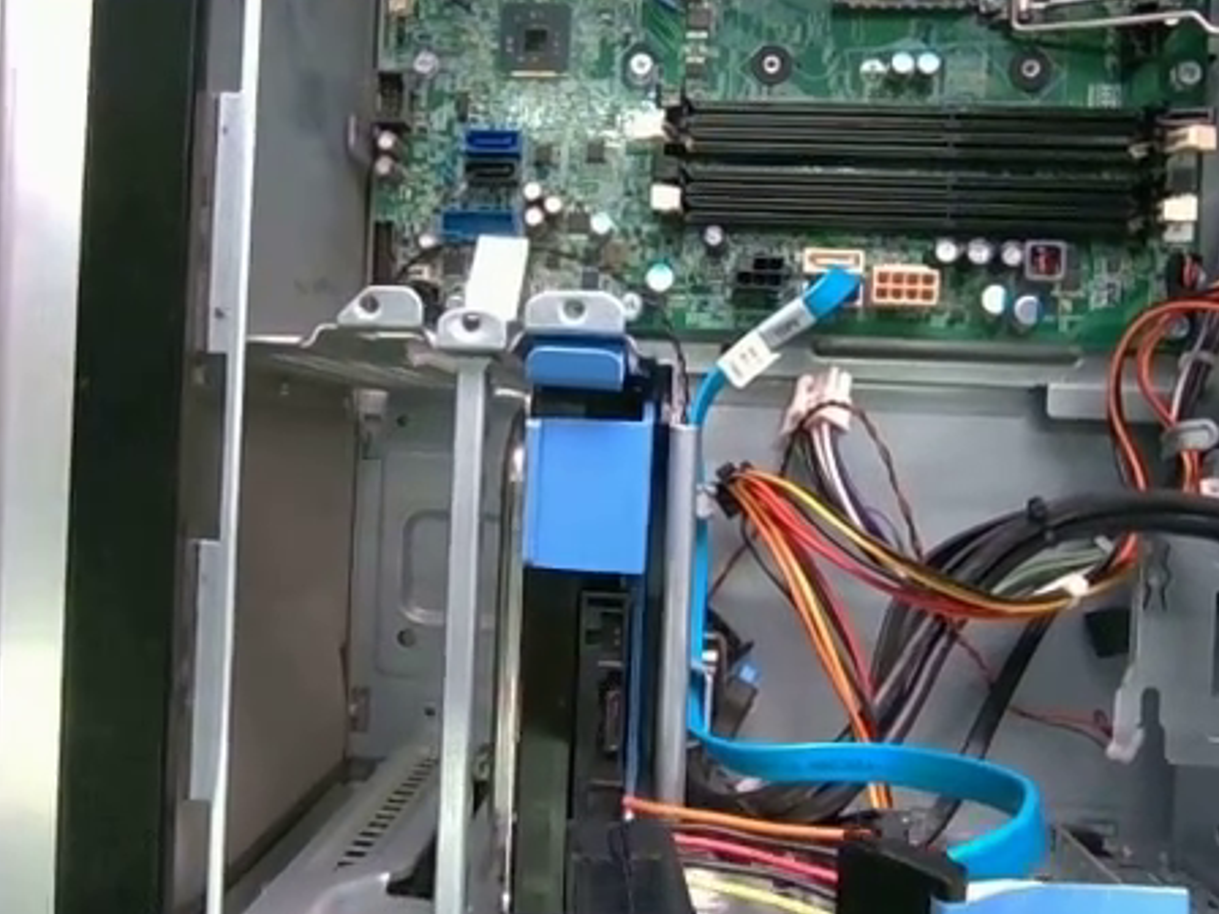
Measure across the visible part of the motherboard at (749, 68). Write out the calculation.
Physical size ~ 24.1 cm
Opposite edges: (382, 68), (1209, 68)
Apparent size = 1209 - 382 = 827 px
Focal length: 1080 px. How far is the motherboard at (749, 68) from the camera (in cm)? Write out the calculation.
Distance = focal length * physical size / apparent size = 1080 * 24.1 / 827 = 31.5 cm
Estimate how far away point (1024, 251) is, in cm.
30.4
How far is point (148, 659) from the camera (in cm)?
17.6
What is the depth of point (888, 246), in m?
0.313
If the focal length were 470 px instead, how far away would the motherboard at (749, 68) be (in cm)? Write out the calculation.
Distance = focal length * physical size / apparent size = 470 * 24.1 / 827 = 13.7 cm
